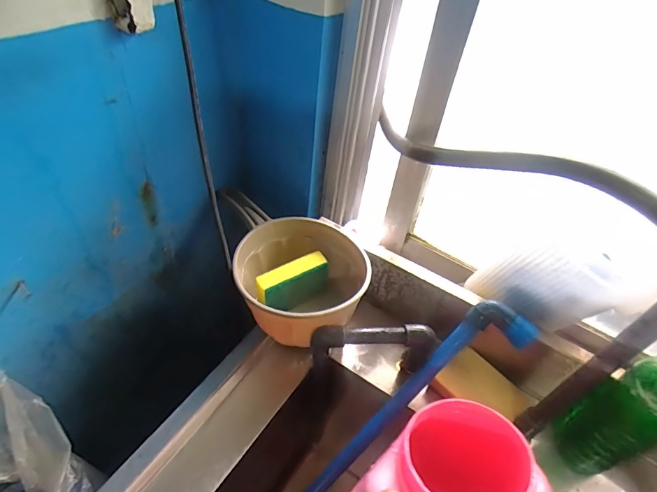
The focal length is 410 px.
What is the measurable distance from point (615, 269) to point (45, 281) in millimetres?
740

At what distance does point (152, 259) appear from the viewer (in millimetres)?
591

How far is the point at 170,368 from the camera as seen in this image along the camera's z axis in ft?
2.556

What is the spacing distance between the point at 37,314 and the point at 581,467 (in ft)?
2.195

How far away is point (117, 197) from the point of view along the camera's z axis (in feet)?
1.617

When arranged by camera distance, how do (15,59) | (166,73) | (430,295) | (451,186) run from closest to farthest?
(15,59), (166,73), (430,295), (451,186)

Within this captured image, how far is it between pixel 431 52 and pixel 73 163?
1.411 ft

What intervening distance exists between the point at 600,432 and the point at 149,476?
0.492m

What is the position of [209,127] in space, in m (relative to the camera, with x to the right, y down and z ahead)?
(-0.166, -0.165, 0.569)

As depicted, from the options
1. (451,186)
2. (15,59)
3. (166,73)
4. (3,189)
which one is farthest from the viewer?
(451,186)

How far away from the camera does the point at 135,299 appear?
607 mm

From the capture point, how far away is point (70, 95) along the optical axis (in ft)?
1.284

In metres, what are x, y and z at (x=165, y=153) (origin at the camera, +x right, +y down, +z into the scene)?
(-0.203, -0.116, 0.511)

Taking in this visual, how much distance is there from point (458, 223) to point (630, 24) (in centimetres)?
32.8

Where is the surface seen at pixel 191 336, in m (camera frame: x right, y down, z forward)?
(-0.261, 0.173, 0.780)

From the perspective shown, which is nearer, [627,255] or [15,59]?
[15,59]

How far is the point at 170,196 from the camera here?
0.552 metres

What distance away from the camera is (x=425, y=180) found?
625mm

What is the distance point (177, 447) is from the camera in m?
0.471

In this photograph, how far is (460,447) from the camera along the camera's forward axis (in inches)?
15.43

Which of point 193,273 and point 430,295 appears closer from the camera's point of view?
point 430,295

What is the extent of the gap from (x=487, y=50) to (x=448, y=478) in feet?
1.519

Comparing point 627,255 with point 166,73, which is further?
point 627,255
